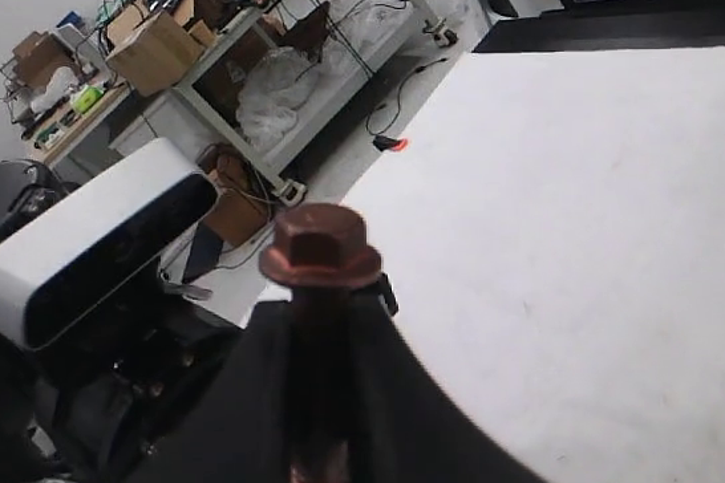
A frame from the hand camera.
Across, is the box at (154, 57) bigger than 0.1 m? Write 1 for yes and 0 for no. 1
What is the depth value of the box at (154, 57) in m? 2.03
